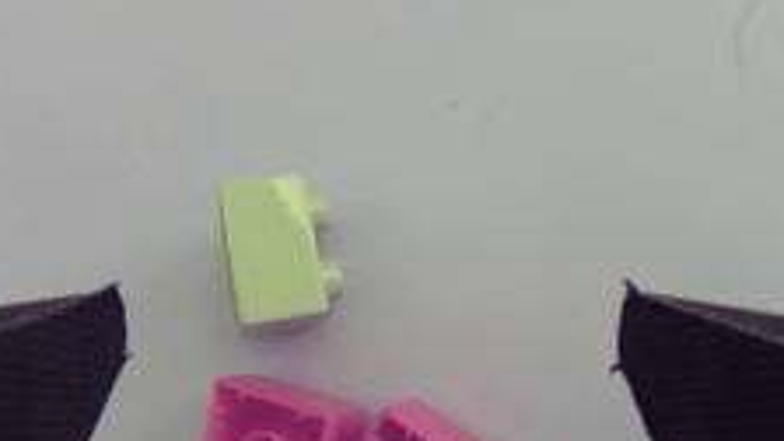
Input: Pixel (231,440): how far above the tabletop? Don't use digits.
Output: two centimetres
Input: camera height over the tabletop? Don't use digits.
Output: eighteen centimetres
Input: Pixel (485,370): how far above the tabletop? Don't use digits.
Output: zero centimetres
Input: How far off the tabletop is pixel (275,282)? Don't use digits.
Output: three centimetres
